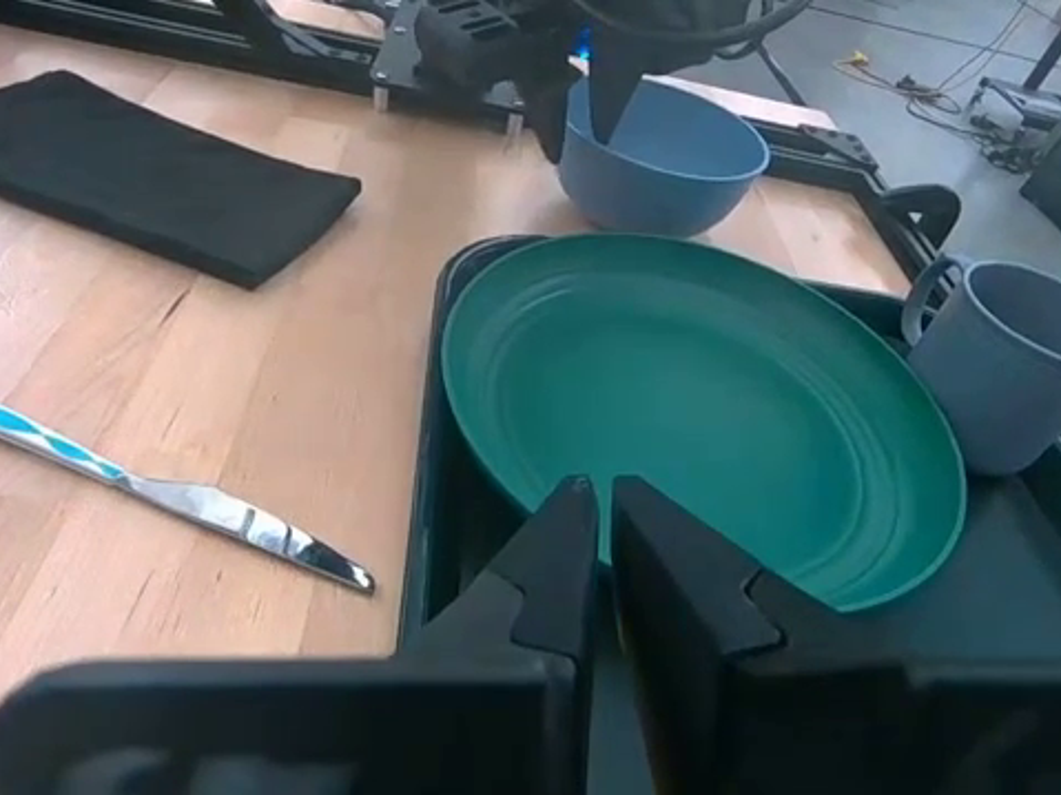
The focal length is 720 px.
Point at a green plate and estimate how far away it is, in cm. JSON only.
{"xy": [650, 362], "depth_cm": 39.9}
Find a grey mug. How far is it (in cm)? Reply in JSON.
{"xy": [1024, 346], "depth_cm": 33.2}
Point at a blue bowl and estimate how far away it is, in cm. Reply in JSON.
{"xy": [656, 184], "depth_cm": 43.4}
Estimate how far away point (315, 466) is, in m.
0.305
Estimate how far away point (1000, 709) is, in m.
0.037
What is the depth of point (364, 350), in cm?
36.2
